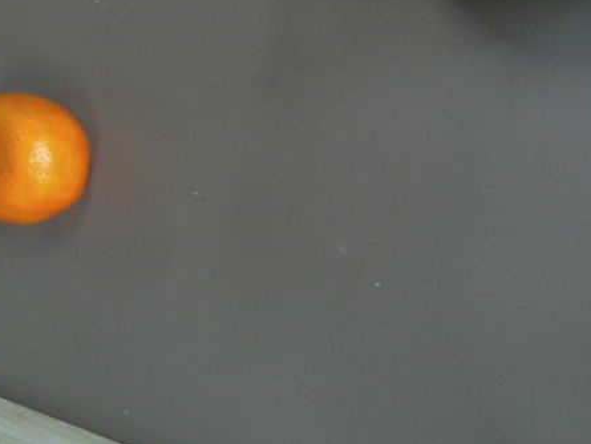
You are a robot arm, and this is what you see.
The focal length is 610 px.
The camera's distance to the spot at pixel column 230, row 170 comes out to 35.2 cm.
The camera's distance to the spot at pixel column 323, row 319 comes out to 34.5 cm.
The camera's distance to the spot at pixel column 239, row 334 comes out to 35.7 cm.
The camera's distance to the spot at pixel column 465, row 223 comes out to 32.3 cm.
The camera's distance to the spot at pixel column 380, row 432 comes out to 34.2 cm.
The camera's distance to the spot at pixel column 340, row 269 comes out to 34.1 cm.
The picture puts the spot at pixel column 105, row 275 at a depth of 37.5 cm.
